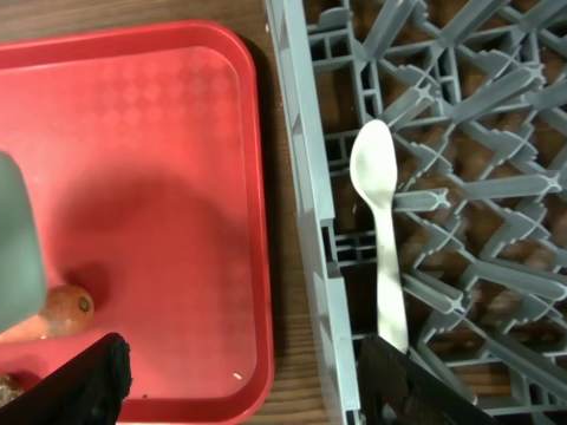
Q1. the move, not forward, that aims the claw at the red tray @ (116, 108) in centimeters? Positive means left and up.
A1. [10.0, 2.0]

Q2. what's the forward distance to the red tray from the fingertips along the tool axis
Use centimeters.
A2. 23.4

